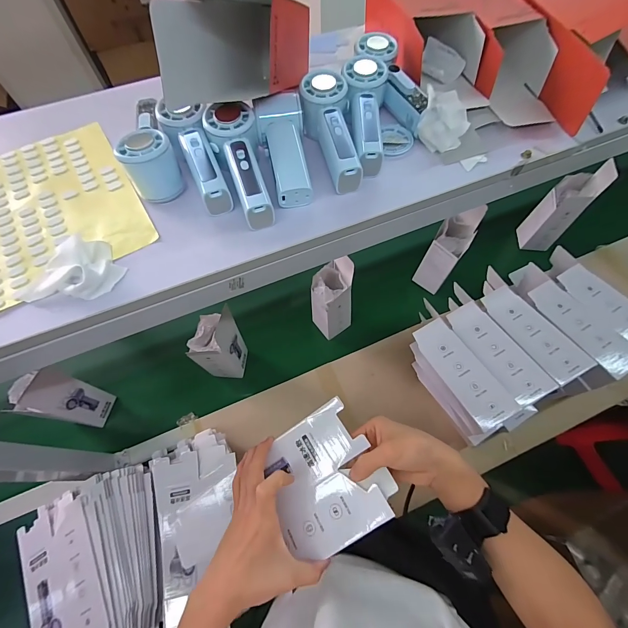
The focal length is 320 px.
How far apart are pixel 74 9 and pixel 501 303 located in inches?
105.20

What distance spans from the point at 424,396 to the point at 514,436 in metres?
0.204

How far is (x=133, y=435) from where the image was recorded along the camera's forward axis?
806 mm

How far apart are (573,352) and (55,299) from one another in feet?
2.400

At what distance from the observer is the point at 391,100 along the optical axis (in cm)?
42.8

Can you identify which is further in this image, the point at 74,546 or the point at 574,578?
the point at 74,546

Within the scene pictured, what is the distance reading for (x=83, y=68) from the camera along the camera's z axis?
200.9cm

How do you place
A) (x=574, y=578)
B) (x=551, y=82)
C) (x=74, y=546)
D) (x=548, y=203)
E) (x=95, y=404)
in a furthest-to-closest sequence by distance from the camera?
(x=548, y=203)
(x=95, y=404)
(x=74, y=546)
(x=551, y=82)
(x=574, y=578)

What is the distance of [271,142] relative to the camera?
0.385 metres

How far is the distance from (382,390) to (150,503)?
0.500 m

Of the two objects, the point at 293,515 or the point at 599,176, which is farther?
the point at 599,176

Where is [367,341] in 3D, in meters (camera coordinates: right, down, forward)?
(0.162, 0.081, 0.974)

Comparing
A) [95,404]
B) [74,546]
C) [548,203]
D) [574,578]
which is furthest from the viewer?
[548,203]

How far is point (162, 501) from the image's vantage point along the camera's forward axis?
0.573m

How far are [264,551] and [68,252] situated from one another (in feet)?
1.221

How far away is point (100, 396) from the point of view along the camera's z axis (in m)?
0.707

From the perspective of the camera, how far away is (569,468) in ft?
3.741

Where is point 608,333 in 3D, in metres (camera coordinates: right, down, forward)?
(0.503, 0.034, 0.553)

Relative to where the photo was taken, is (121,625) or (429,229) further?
(429,229)

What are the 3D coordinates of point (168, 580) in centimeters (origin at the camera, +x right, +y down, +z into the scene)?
(-23.6, 43.3, 52.6)

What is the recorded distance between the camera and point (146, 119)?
15.31 inches

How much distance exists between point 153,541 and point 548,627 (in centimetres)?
55.8

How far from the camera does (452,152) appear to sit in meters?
0.414
